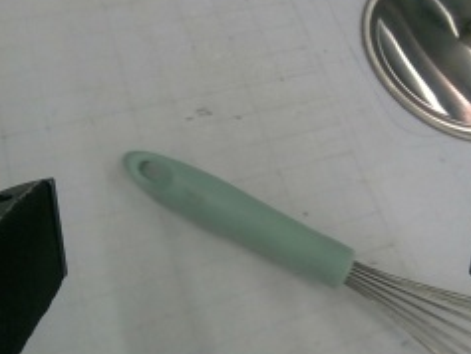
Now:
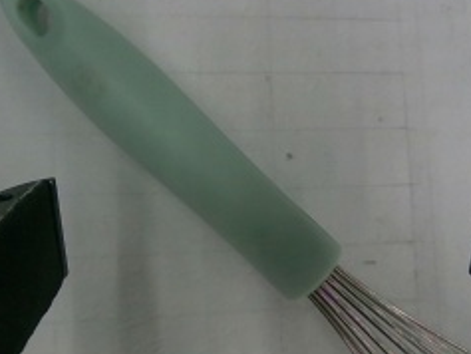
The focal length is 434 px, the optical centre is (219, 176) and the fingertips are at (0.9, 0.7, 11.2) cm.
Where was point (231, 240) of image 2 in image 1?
[290, 268]
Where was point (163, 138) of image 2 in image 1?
[238, 217]
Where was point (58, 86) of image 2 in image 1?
[167, 206]
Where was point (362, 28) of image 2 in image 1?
[321, 133]
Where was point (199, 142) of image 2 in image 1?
[258, 214]
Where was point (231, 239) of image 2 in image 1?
[289, 266]
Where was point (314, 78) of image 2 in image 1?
[305, 166]
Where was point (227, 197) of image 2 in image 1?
[282, 240]
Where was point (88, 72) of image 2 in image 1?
[192, 192]
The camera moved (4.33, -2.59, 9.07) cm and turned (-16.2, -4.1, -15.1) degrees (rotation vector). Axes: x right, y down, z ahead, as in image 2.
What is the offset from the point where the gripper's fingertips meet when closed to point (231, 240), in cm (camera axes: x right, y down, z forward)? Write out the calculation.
In image 1: (290, 268)
Lens distortion: small
With the camera's turn undone = (290, 268) rotated by (16.2, 4.1, 15.1) degrees = (310, 165)
Parallax in x = 310 - 231 = 79 px
Pixels from centre = 310 - 219 = 91 px
Depth = (focal length * move right - pixels from centre * move ahead) / parallax = (434 * 4.33 - 91 * 9.07) / 79 = (1879.22 - 825.37) / 79 = 1053.85 / 79 = 13.3 cm
Right of the camera = (x - centre x) * depth / focal length = (231 - 219) * 13.3 / 434 = 0.4 cm
Down from the camera = (y - centre y) * depth / focal length = (240 - 176) * 13.3 / 434 = 2.0 cm
From the fingertips = (right, down, depth) - fingertips = (0.4, 2.0, 13.3) - (0.9, 0.7, 11.2) = (-0.5, 1.3, 2.1) cm
Between the fingers? no
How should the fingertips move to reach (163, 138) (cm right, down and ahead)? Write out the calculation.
In image 1: (238, 217)
Lens distortion: small
With the camera's turn undone = (238, 217) rotated by (16.2, 4.1, 15.1) degrees = (274, 102)
Parallax in x = 274 - 163 = 111 px
Pixels from centre = 274 - 219 = 55 px
Depth = (focal length * move right - pixels from centre * move ahead) / parallax = (434 * 4.33 - 55 * 9.07) / 111 = (1879.22 - 498.85) / 111 = 1380.37 / 111 = 12.4 cm
Right of the camera = (x - centre x) * depth / focal length = (163 - 219) * 12.4 / 434 = -1.6 cm
Down from the camera = (y - centre y) * depth / focal length = (138 - 176) * 12.4 / 434 = -1.1 cm
From the fingertips = (right, down, depth) - fingertips = (-1.6, -1.1, 12.4) - (0.9, 0.7, 11.2) = (-2.5, -1.8, 1.2) cm
Between the fingers? no
